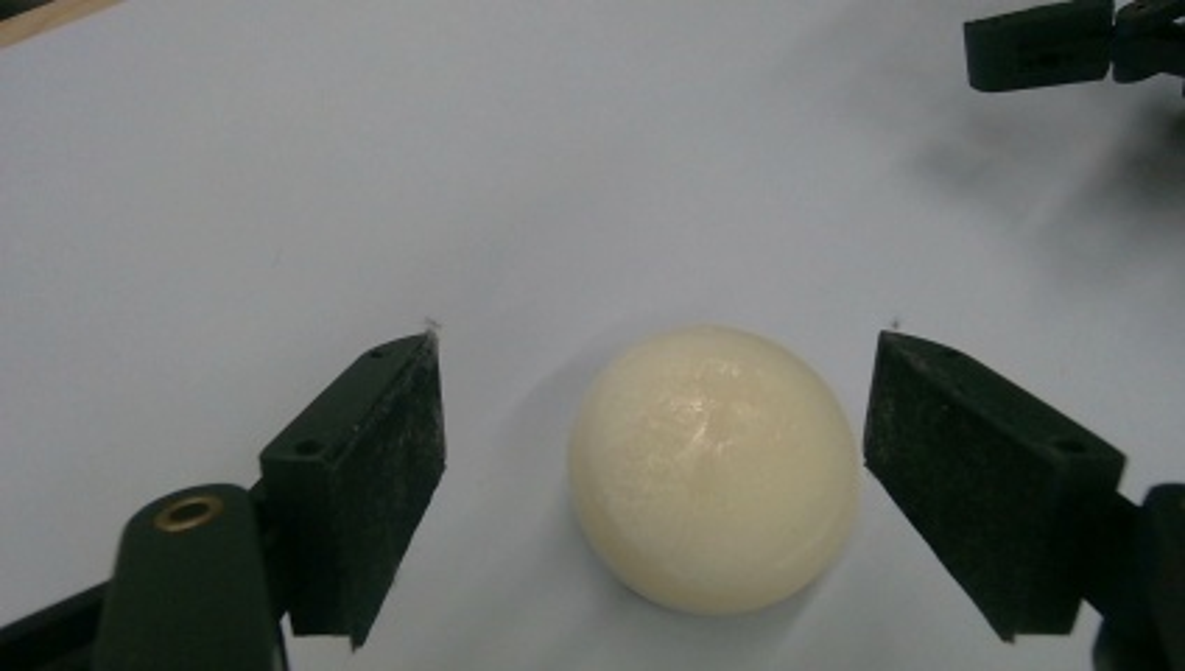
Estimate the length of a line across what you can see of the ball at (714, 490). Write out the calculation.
Actual size ≈ 6.4 cm
Edges: (714, 325), (714, 613)
Size in pixels = 613 - 325 = 288 px
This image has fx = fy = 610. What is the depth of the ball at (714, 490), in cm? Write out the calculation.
Distance from the camera = focal length × actual size / size in pixels = 610 × 6.4 / 288 = 13.6 cm
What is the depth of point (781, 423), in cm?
13.4
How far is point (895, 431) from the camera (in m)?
0.091
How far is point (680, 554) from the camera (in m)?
0.122
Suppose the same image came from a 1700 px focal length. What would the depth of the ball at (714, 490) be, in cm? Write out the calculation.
Distance from the camera = focal length × actual size / size in pixels = 1700 × 6.4 / 288 = 37.8 cm
